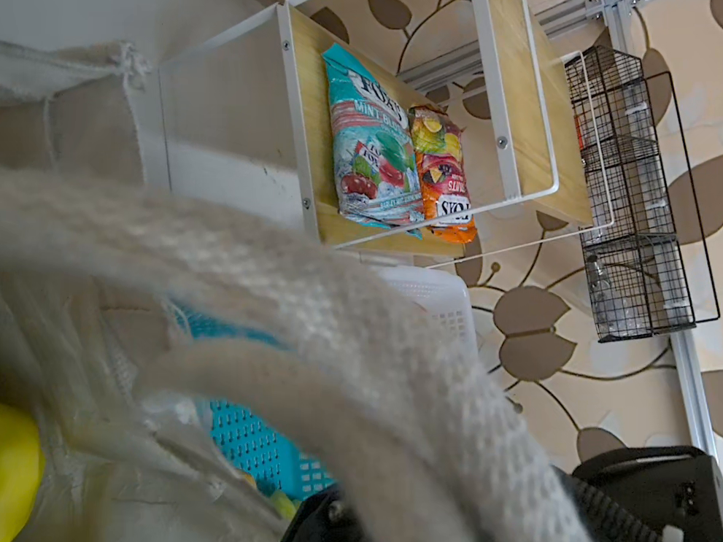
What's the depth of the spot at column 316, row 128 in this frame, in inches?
In camera coordinates, the spot at column 316, row 128 has a depth of 17.0 inches.
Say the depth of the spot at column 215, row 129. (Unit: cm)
The spot at column 215, row 129 has a depth from the camera of 56.7 centimetres.
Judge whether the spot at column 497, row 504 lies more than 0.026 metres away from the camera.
Yes
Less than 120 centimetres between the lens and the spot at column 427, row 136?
Yes
